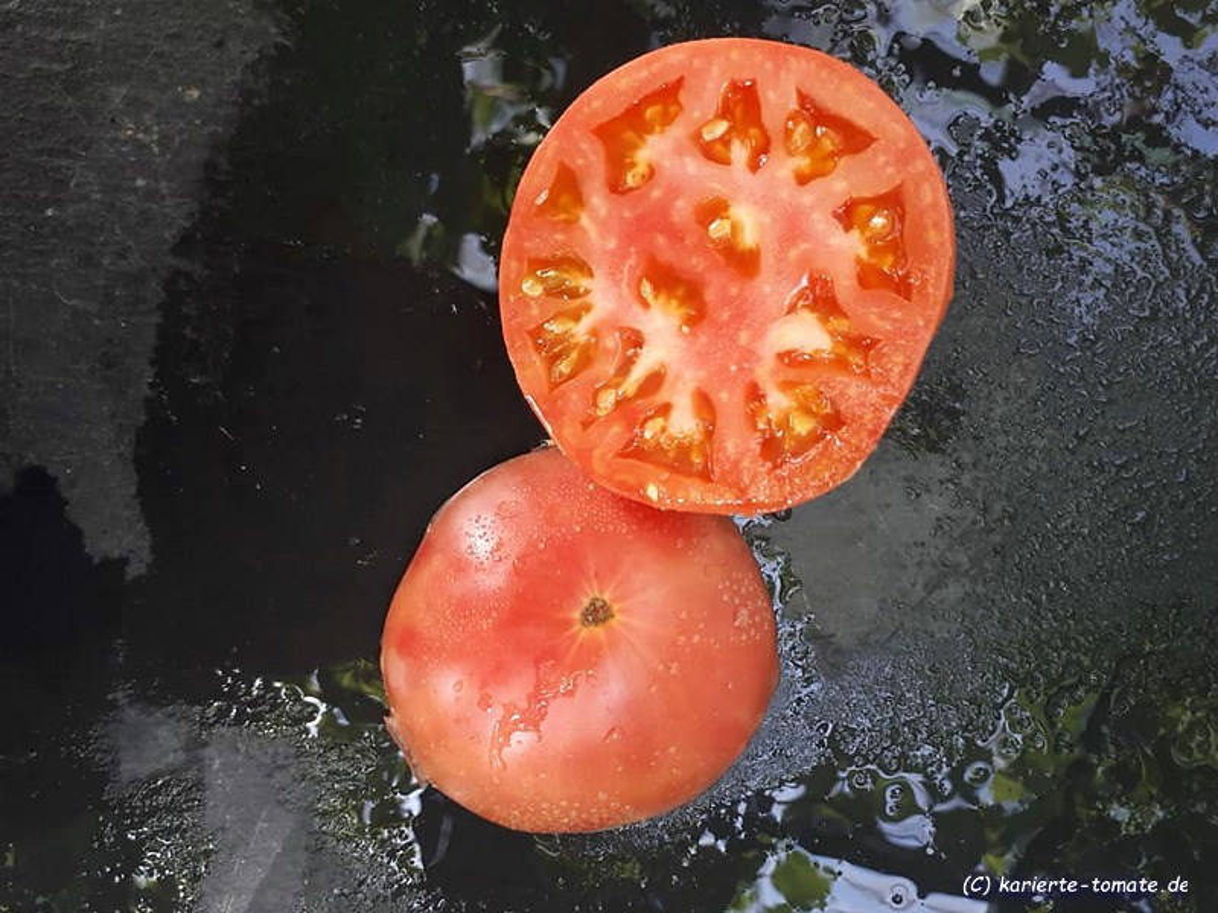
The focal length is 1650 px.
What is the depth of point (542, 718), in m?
0.294
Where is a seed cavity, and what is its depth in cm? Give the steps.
Pixel: (637, 137)
Opposite edges: (609, 189), (676, 79)
Apparent size = sqrt((676 - 609)^2 + (189 - 79)^2) = 129 px
Real size: about 2.3 cm
Distance = focal length * real size / apparent size = 1650 * 2.3 / 129 = 29.4 cm
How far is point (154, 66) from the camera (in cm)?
34.4
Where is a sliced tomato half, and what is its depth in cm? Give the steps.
Pixel: (723, 276)
Opposite edges: (637, 495), (815, 52)
Apparent size = sqrt((815 - 637)^2 + (495 - 52)^2) = 477 px
Real size: about 8.5 cm
Distance = focal length * real size / apparent size = 1650 * 8.5 / 477 = 29.4 cm
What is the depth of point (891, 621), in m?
0.360
